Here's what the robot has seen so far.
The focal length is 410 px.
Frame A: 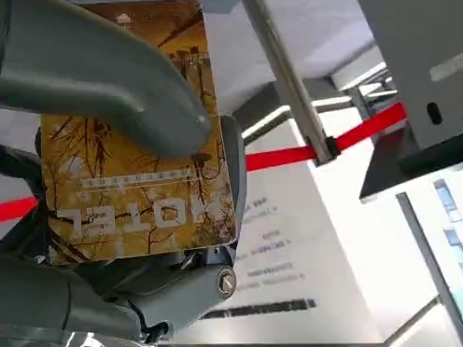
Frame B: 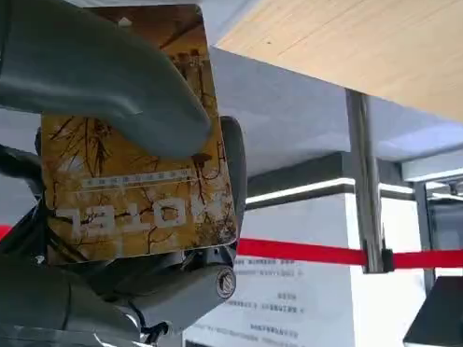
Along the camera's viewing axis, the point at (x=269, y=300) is 359cm out.
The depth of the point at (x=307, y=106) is 236cm.
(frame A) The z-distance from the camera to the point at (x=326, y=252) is 316cm.
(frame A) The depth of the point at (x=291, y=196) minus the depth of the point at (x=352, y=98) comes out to -55cm.
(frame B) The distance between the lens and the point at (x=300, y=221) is 342cm.
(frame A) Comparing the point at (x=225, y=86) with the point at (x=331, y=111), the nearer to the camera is the point at (x=225, y=86).
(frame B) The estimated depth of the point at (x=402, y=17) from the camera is 22cm.
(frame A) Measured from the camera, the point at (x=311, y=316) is 336cm away.
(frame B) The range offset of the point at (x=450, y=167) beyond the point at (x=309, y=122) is 72cm.
